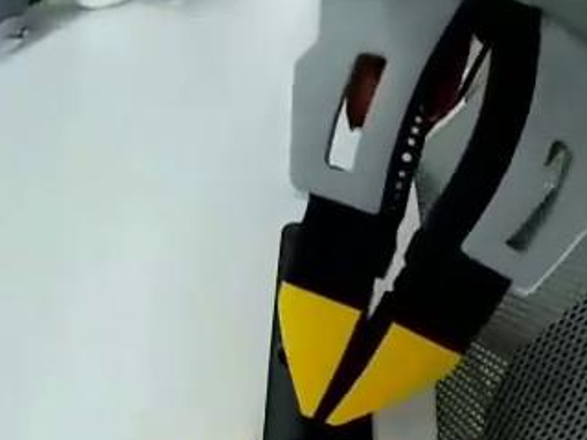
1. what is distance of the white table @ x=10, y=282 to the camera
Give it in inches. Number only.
5.8
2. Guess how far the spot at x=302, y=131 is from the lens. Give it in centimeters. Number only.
7.8
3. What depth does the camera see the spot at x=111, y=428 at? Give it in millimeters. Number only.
114
